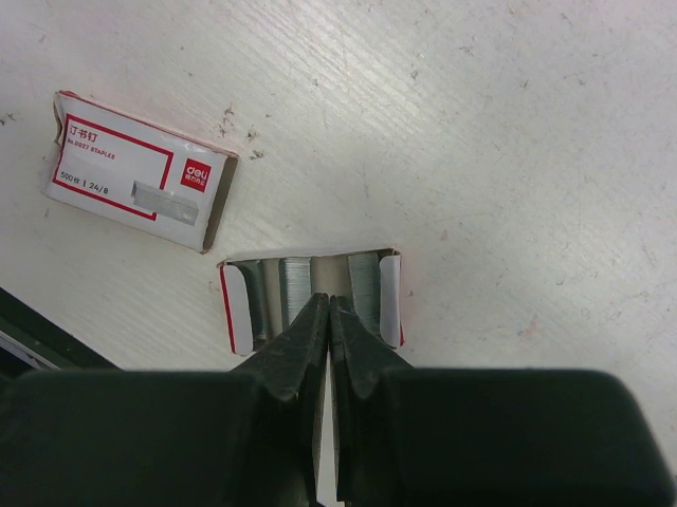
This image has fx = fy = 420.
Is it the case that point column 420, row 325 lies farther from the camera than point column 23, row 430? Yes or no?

yes

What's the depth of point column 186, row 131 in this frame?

roughly 159 mm

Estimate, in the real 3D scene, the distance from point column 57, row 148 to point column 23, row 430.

roughly 155 mm

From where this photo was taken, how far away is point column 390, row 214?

roughly 162 mm

